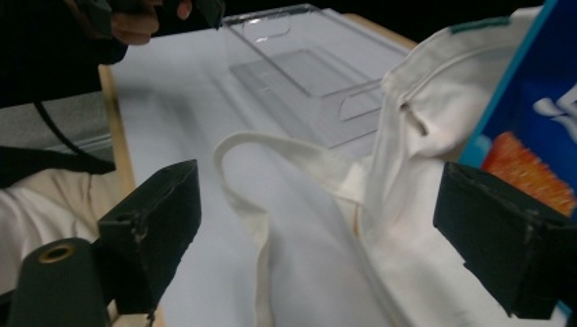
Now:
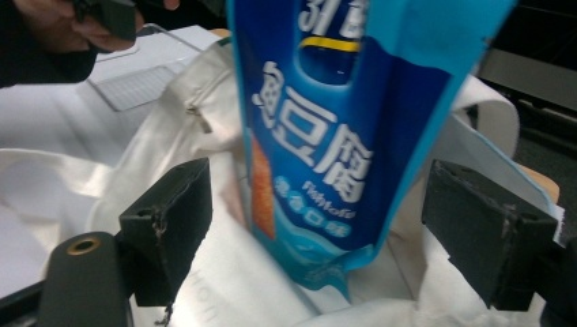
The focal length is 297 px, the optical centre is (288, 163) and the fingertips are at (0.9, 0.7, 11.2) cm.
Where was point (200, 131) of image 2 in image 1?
[415, 132]
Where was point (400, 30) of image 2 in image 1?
out of view
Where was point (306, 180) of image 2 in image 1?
out of view
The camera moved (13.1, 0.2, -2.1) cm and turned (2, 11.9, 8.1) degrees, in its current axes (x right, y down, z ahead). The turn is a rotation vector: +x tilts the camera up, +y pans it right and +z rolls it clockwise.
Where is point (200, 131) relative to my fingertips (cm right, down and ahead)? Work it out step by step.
In image 1: (415, 132)
Lens distortion: small
With the camera's turn undone = (415, 132) rotated by (-2, -11.9, -8.1) degrees = (343, 132)
Parallax in x = 343 − 200 = 143 px
Pixels from centre = 343 − 288 = 55 px
Depth = (focal length × move right − pixels from centre × move ahead) / parallax = (297 × 13.1 − 55 × (-2.1)) / 143 = (3890.7 − (-115.5)) / 143 = 4006.2 / 143 = 28.0 cm
Right of the camera = (x − centre x) × depth / focal length = (200 − 288) × 28.0 / 297 = -8.3 cm
Down from the camera = (y − centre y) × depth / focal length = (131 − 163) × 28.0 / 297 = -3.0 cm
From the fingertips = (right, down, depth) − fingertips = (-8.3, -3.0, 28.0) − (0.9, 0.7, 11.2) = (-9.2, -3.7, 16.8) cm
If I closed now, would that point be between the fingertips? no
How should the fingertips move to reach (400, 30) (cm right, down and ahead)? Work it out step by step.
In image 1: out of view, so can't triangulate
Depth ≈ 10.8 cm
Right of the camera = (x − centre x) × depth / focal length = (400 − 288) × 10.8 / 297 = 4.1 cm
Down from the camera = (y − centre y) × depth / focal length = (30 − 163) × 10.8 / 297 = -4.8 cm
From the fingertips = (right, down, depth) − fingertips = (4.1, -4.8, 10.8) − (0.9, 0.7, 11.2) = (3.2, -5.5, -0.4) cm
If I closed now, would that point be between the fingertips? no
